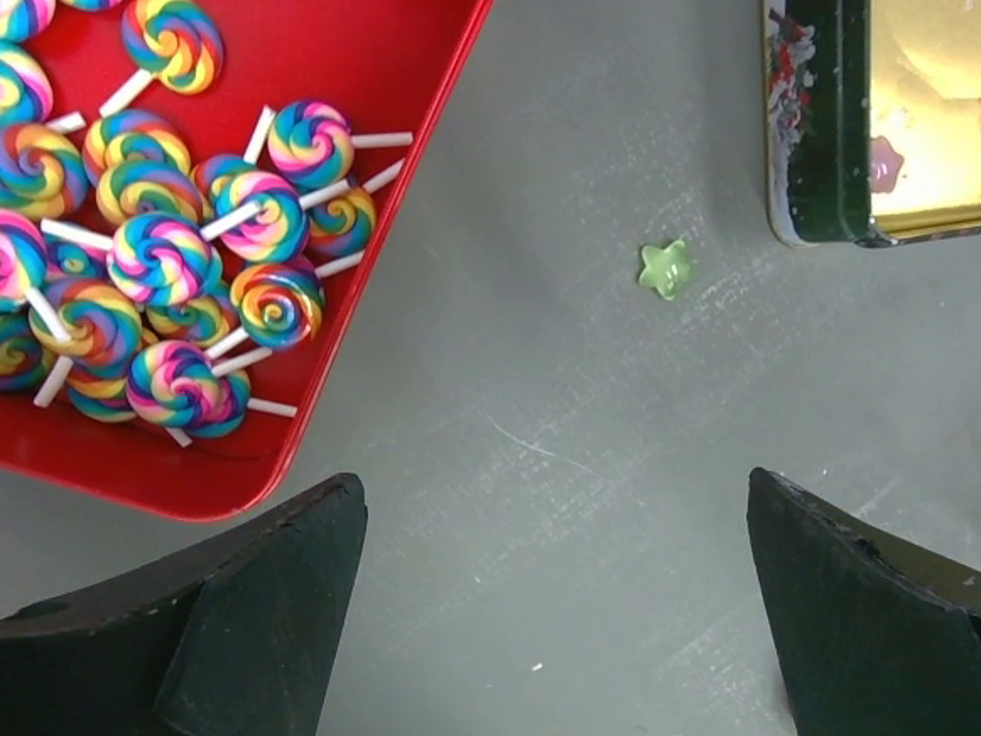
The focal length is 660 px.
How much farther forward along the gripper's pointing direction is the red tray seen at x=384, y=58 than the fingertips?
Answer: 5.1 inches
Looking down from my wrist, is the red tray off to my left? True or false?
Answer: true
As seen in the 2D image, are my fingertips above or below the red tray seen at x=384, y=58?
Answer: below
